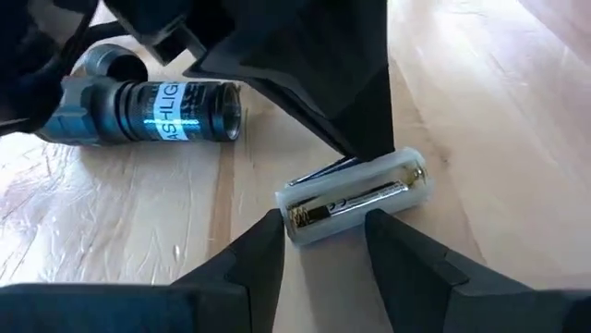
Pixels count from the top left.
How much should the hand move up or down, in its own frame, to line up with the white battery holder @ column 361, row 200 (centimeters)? 0.8 centimetres up
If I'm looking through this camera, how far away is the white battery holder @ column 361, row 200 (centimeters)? roughly 10.9 centimetres
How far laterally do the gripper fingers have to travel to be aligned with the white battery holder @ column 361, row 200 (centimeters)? 1.3 centimetres right
